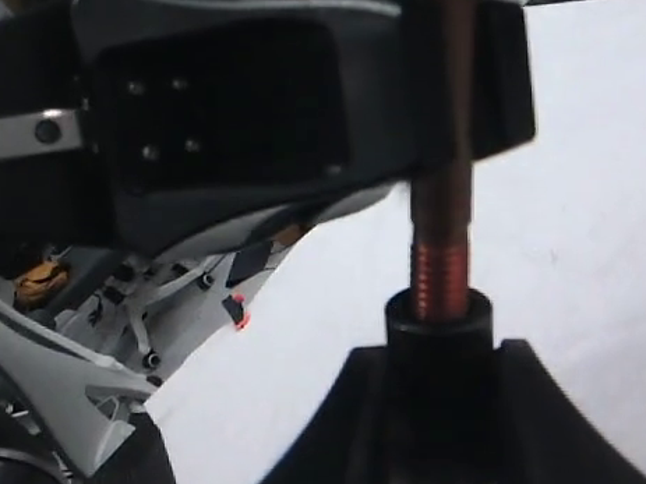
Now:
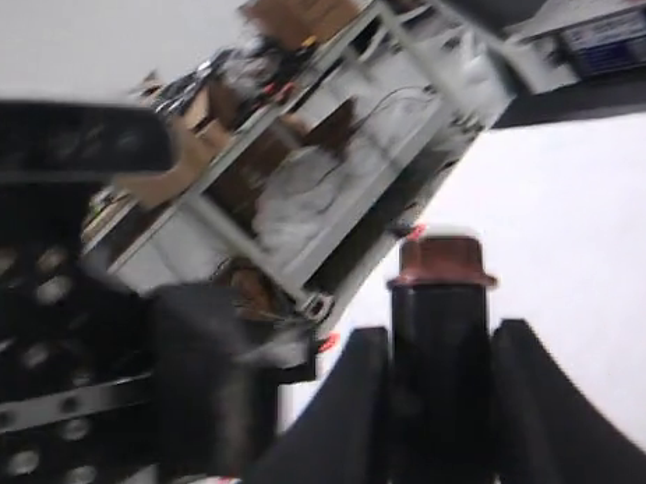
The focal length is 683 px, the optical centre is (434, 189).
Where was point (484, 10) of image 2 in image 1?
out of view
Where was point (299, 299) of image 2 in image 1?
hidden
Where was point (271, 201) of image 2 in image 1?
hidden
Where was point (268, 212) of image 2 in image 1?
hidden
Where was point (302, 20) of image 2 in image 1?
out of view
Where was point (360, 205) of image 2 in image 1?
hidden
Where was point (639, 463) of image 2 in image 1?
on the gripper
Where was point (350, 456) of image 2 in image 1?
on the gripper
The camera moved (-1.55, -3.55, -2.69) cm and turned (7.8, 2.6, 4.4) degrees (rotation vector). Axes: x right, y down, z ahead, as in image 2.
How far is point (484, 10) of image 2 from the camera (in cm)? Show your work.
Match in image 1: out of view, so can't triangulate
Depth by eye ~ 118.3 cm
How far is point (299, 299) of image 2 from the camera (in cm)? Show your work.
Match in image 1: hidden, so can't triangulate
Depth by eye ~ 220.4 cm
